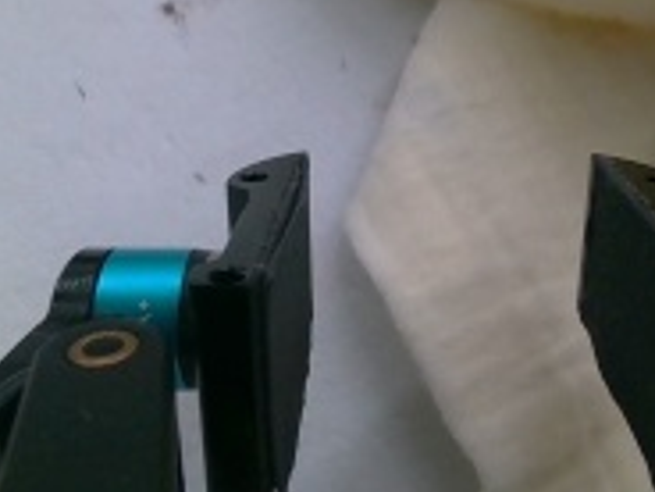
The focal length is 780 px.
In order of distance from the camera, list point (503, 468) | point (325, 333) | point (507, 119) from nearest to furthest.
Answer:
point (503, 468), point (325, 333), point (507, 119)

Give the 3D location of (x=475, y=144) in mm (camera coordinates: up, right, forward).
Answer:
(19, 27, 141)

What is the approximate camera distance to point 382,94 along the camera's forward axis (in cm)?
15.4

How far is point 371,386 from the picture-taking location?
122 millimetres

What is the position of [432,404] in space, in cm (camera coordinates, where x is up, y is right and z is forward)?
(-2.3, 1.5, 11.4)

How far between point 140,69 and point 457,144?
6.6 cm

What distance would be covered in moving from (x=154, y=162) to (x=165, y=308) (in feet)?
0.241

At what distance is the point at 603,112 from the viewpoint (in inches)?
5.94

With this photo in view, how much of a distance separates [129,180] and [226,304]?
0.078 meters

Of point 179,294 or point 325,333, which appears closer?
point 179,294

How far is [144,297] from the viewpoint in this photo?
7.9 cm

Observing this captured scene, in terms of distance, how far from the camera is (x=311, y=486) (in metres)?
0.119

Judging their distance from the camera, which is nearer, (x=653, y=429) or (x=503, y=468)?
(x=653, y=429)

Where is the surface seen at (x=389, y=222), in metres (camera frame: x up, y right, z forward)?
(0.004, 0.010, 0.126)

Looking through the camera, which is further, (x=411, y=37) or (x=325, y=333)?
(x=411, y=37)

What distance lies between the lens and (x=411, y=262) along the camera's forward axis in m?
0.120

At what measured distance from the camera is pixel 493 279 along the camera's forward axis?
11.9 centimetres

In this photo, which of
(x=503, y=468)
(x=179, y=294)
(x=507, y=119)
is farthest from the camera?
(x=507, y=119)

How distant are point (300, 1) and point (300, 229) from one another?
93 mm

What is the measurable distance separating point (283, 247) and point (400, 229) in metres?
0.047

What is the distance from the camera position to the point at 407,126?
0.466 ft

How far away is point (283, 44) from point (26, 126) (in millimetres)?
53

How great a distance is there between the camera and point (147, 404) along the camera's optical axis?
62mm
